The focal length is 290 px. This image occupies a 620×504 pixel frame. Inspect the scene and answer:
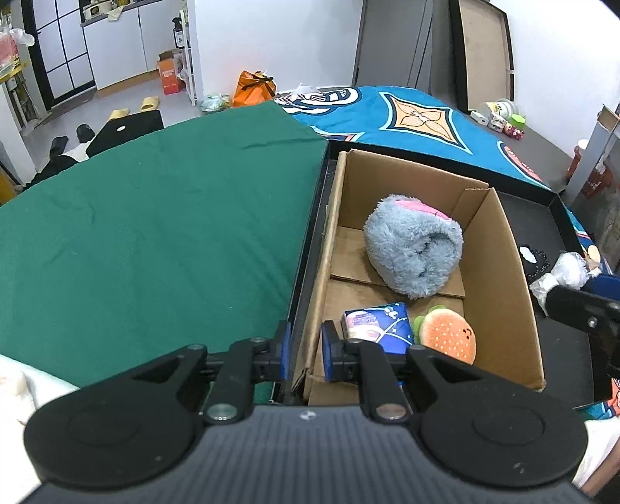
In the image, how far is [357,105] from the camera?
1.742 ft

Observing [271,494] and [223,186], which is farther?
[223,186]

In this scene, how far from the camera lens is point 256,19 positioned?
1.027 metres

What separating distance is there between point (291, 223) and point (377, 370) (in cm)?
26.7

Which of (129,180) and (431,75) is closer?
(129,180)

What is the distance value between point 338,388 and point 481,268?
188mm

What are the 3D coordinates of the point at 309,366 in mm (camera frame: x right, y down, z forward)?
(2, 52, 131)

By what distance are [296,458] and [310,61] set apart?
1.710 m

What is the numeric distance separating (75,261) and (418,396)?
0.398 meters

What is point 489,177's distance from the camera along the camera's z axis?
0.369 meters

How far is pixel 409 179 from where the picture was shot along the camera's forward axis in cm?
25.1

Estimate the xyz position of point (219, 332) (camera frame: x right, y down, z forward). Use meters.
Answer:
(-0.079, 0.069, 0.251)

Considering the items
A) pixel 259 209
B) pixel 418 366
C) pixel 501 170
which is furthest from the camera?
pixel 501 170

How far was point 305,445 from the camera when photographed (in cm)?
4.9

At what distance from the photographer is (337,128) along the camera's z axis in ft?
1.544

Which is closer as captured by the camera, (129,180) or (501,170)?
(129,180)

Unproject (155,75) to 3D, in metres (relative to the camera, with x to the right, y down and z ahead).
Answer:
(-1.282, -1.553, 1.846)

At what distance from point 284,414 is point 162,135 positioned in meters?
0.535

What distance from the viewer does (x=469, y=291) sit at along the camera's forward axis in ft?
0.812

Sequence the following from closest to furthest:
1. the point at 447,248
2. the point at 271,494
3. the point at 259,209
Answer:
the point at 271,494
the point at 447,248
the point at 259,209

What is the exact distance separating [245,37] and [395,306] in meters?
1.449

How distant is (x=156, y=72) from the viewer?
1840 mm

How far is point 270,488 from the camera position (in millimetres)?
38
